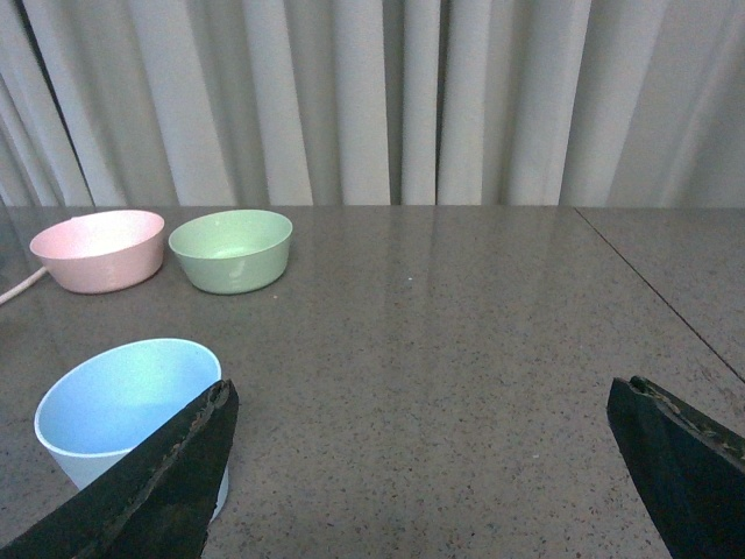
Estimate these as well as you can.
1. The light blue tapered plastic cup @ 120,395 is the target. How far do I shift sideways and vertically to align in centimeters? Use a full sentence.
The gripper is lined up with the light blue tapered plastic cup @ 120,395 once it moves 13.8 centimeters to the left and 9.7 centimeters down.
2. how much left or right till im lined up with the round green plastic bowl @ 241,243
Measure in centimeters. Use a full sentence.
To line the gripper up with the round green plastic bowl @ 241,243, it needs to move 15.3 centimeters to the left.
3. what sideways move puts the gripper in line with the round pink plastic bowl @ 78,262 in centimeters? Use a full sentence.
Lining my fingers up with the round pink plastic bowl @ 78,262 takes a sideways move of 26.7 centimeters to the left.
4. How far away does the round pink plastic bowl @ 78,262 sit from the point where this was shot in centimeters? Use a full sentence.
The estimated depth of the round pink plastic bowl @ 78,262 from the camera is 40.3 centimeters.
